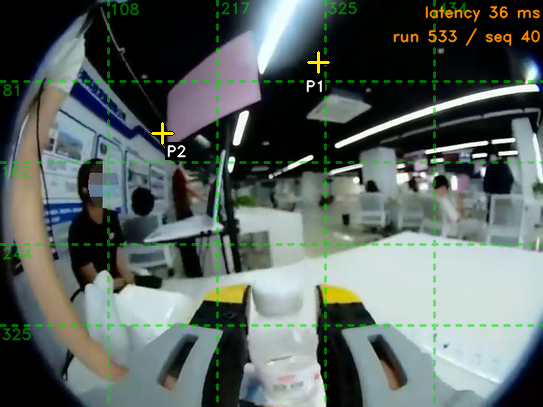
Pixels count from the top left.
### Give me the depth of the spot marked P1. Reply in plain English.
It's 6.2 feet away.

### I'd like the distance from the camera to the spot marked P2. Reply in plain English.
11.2 feet.

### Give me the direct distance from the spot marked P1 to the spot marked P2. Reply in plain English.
Around 12.2 feet, point to point.

